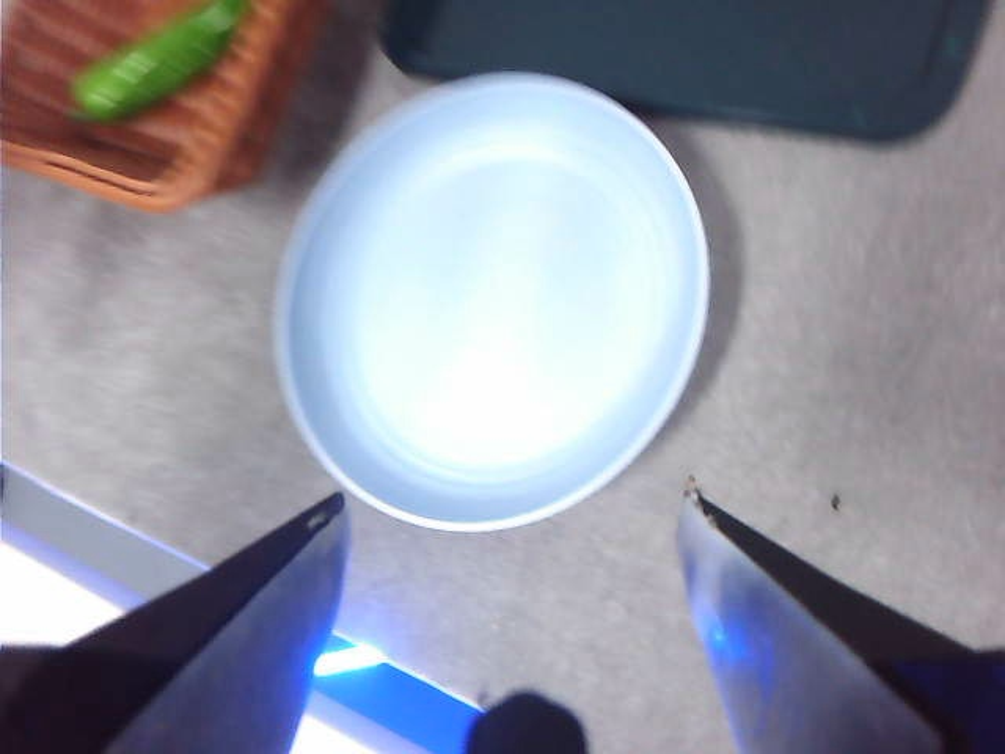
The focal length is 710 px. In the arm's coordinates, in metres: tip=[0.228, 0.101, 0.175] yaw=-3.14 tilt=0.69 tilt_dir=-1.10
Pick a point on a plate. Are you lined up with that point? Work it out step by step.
Plate: pixel (490, 297)
Spot straight below the gripper: (653, 531)
Error right in the picture ≈ -0.072 m
Error up in the picture ≈ 0.106 m
Picture right, in the arm's axes = (cos(yaw), sin(yaw)) = (cos(-3.14), sin(-3.14)) = (-1.000, -0.002)
Picture up, in the arm's axes = (-sin(yaw), cos(yaw)) = (0.002, -1.000)
Move = error right · picture right + error up · picture up = -0.072 · (-1.000, -0.002) + 0.106 · (0.002, -1.000) = (0.072, -0.106) m
Goal = tip + move = (0.228, 0.101) + (0.072, -0.106) = (0.300, -0.005) m
Length of the move = √(0.072² + (-0.106)²) = 0.128 m
Lined up (within 0.02 m)? 0.128 ≥ 0.02, so no
